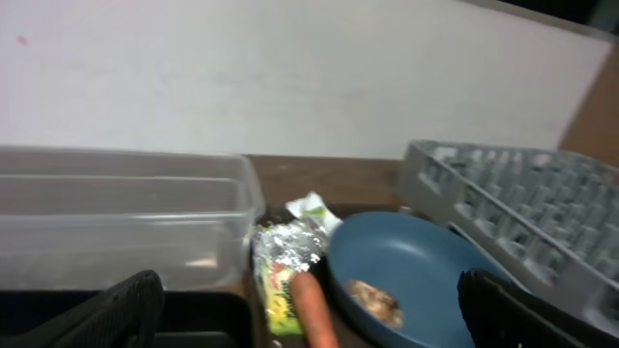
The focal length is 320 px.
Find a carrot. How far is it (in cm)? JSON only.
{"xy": [308, 296], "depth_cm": 30.2}
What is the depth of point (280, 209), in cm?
46.7
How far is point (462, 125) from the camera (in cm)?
79.0
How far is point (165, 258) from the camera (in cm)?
28.4
